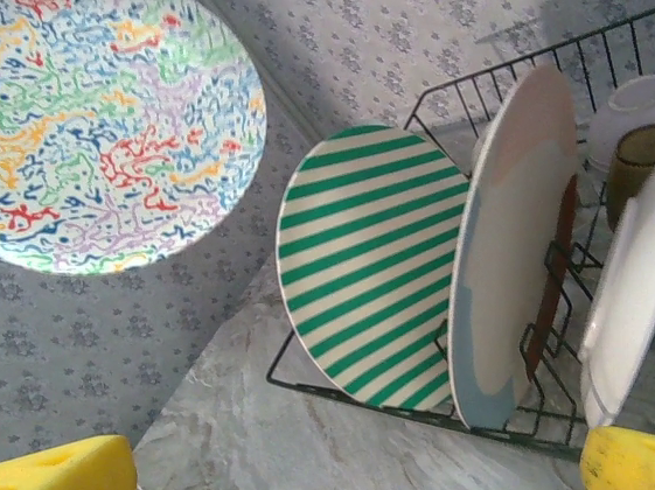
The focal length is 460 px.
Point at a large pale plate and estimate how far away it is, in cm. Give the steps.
Position in the image: (509, 257)
Edges: (474, 427), (547, 65)
Size in pixels = sqrt((547 - 474)**2 + (427 - 65)**2) = 369 px
Actual size ~ 22.8 cm
Distance = focal length * actual size / size in pixels = 460 * 22.8 / 369 = 28.4 cm
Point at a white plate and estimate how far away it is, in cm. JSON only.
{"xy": [638, 292], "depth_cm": 21.8}
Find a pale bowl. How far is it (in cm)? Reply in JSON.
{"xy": [649, 105], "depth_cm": 40.1}
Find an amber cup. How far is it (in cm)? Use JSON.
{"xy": [643, 152], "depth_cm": 35.4}
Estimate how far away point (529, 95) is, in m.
0.26
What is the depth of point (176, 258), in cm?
82.4
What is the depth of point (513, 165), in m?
0.27
